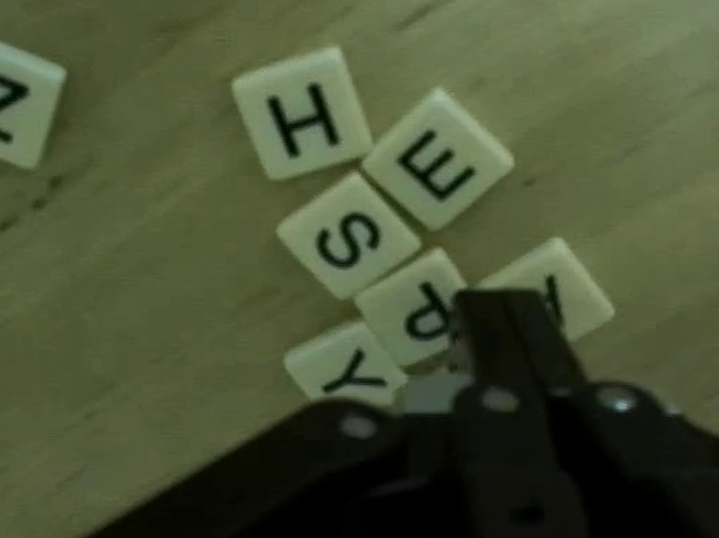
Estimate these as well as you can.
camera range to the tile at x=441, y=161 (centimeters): 17
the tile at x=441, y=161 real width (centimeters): 2
